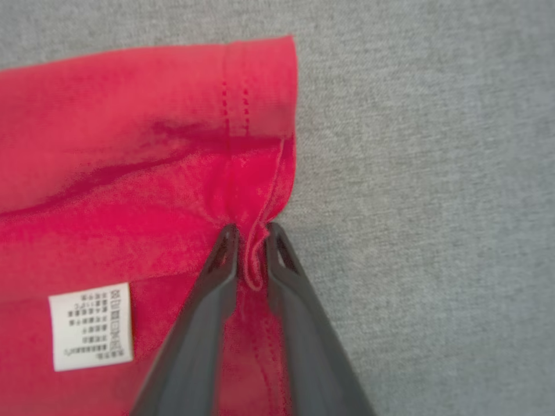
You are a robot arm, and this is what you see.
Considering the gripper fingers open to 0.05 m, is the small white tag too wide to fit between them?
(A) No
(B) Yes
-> A
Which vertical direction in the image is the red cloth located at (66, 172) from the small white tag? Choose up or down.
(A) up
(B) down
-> A
